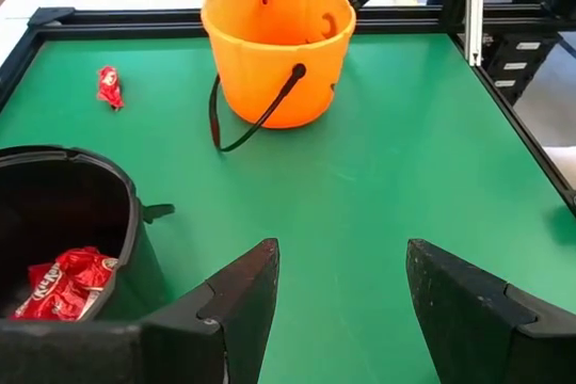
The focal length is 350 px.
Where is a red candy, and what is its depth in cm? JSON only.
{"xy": [108, 84], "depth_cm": 48.3}
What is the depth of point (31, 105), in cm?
48.0
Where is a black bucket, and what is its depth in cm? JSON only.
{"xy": [46, 198], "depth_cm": 28.5}
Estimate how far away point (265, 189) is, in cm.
40.9
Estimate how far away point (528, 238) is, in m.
0.383
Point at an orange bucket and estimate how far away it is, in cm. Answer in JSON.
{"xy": [271, 35], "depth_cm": 49.4}
